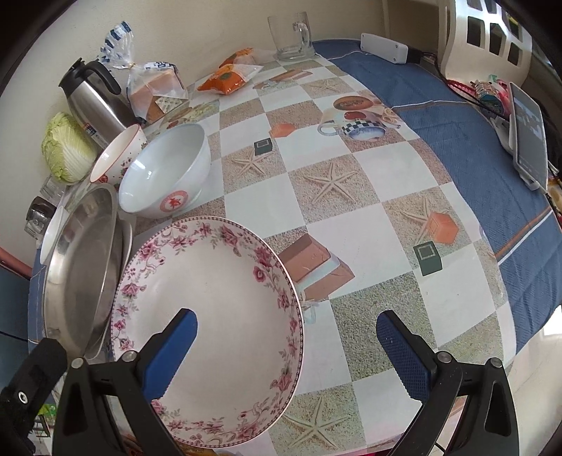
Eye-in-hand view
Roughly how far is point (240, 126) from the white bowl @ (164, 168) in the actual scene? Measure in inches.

4.4 inches

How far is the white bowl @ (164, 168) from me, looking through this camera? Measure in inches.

8.3 inches

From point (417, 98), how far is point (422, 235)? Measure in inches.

9.0 inches

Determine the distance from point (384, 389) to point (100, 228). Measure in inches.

13.5 inches

